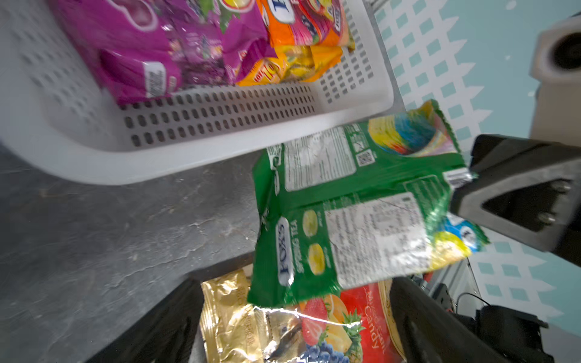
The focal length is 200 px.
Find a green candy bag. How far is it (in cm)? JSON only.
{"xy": [354, 185], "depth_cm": 15.3}
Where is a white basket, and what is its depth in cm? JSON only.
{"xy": [61, 103], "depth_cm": 10.5}
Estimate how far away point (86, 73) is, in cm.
14.1
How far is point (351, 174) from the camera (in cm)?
15.9
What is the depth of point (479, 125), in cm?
52.9
